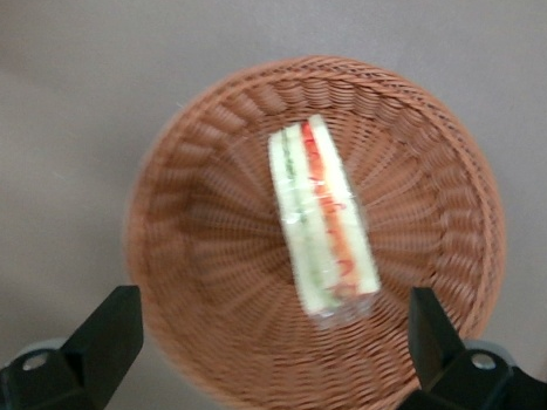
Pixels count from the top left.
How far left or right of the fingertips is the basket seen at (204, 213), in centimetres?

left: 8.0 cm

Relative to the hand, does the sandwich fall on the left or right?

right

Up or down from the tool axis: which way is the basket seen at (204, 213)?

down

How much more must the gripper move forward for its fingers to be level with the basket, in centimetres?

22.4 cm

